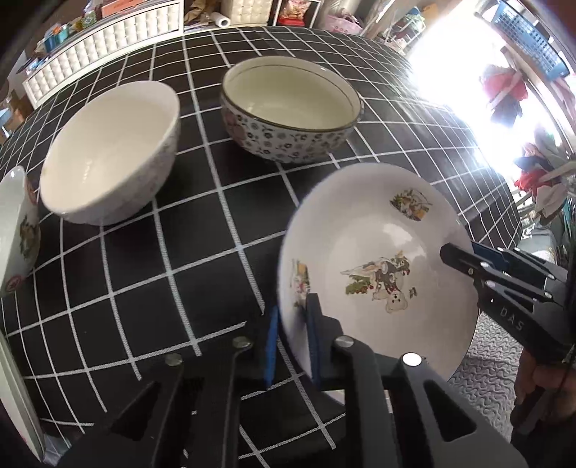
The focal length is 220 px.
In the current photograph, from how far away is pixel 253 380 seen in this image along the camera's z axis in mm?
63

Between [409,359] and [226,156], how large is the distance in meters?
0.175

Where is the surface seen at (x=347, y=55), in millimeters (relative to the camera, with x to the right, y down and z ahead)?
(101, -330, 279)

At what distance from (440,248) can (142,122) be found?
0.259m

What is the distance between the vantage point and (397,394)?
57 millimetres

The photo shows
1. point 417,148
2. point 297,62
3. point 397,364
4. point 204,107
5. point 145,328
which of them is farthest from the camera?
point 417,148

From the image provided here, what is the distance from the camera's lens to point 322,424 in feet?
0.371

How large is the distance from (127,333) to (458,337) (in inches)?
9.91

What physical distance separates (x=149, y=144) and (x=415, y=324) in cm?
24.5

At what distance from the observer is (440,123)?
27.7 cm

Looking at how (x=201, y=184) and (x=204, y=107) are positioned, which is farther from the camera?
(x=204, y=107)

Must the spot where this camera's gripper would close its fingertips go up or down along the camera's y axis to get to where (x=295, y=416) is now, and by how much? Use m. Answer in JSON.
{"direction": "down", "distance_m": 0.082}

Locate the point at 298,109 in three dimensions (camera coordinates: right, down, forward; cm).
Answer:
(0.7, -11.5, 16.8)

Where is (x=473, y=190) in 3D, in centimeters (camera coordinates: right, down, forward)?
(27.2, -7.5, 23.8)

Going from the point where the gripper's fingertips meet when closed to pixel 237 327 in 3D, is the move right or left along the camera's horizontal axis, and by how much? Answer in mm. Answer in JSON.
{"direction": "left", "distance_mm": 33}

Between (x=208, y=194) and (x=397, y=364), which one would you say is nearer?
(x=397, y=364)

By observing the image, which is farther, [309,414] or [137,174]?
[309,414]

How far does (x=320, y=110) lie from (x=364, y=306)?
0.519ft

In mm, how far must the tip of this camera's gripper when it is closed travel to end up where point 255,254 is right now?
37

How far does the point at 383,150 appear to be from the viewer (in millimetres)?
206

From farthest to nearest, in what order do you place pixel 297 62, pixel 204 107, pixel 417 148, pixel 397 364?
pixel 417 148
pixel 204 107
pixel 297 62
pixel 397 364

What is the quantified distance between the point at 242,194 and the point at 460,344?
0.707 ft

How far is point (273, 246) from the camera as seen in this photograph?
148 millimetres

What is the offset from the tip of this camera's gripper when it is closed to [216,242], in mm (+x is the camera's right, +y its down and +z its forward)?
(-49, -34, 9)

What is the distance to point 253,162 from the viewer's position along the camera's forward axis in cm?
16.5

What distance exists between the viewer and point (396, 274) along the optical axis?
6.04 inches

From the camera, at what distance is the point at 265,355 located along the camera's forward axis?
7.3 centimetres
